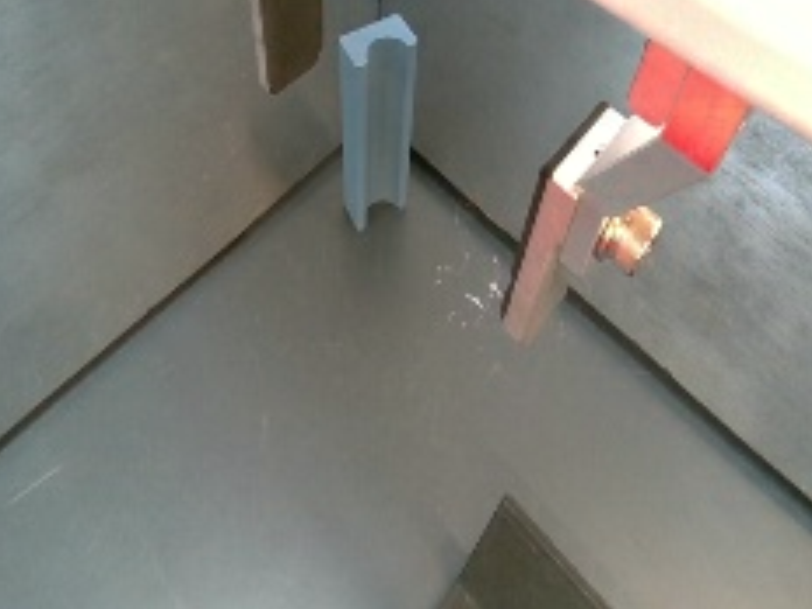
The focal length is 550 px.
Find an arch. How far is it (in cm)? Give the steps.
Position in the image: (379, 120)
Edge pixels: (344, 122), (411, 122)
Size in pixels = 411 - 344 = 67 px
Physical size: about 4.1 cm
Distance = focal length * physical size / size in pixels = 550 * 4.1 / 67 = 33.7 cm
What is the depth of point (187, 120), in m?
0.34
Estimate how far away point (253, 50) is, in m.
0.36
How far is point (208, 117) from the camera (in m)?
0.35
